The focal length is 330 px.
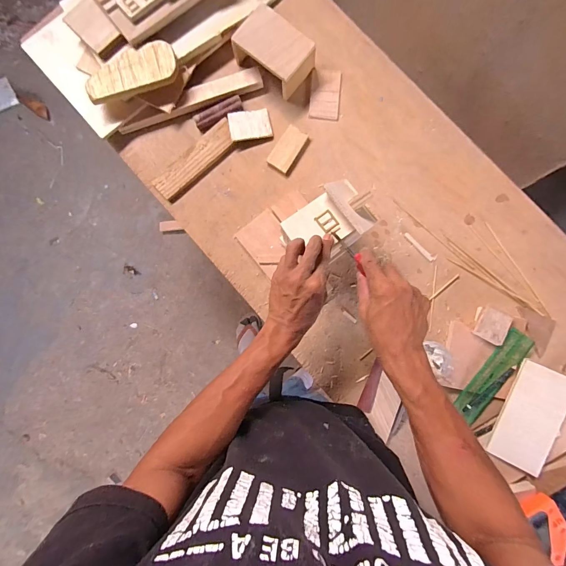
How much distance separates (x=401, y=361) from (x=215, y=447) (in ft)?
0.803

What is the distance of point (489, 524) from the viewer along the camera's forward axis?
338mm

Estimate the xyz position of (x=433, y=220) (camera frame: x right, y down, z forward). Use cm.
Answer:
(28.6, -11.8, 62.2)

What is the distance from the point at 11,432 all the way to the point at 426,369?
5.692ft

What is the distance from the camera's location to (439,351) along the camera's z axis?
59.0 cm

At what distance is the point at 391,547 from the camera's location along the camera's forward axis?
0.811 ft

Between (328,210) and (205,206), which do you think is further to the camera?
(205,206)

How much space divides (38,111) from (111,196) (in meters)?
0.591

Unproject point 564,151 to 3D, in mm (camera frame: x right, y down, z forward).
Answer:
(639, -300, 745)

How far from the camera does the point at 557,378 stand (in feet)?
1.826

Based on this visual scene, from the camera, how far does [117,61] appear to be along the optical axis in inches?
24.33

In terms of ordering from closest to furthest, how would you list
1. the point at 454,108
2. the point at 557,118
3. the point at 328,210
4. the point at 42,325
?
the point at 328,210
the point at 557,118
the point at 454,108
the point at 42,325

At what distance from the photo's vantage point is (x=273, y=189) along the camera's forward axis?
2.101 ft

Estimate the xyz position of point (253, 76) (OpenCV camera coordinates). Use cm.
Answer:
(-5.8, -40.4, 64.3)

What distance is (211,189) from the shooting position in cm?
64.7

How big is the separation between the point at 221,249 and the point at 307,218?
0.224 m

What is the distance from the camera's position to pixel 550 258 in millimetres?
609

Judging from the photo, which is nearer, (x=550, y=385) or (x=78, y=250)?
(x=550, y=385)

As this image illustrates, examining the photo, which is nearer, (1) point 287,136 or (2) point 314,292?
(2) point 314,292

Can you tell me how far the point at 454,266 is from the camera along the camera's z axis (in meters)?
0.619

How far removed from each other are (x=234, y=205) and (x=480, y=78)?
2.312 ft

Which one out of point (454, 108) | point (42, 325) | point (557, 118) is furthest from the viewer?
point (42, 325)

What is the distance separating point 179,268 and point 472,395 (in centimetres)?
120.5
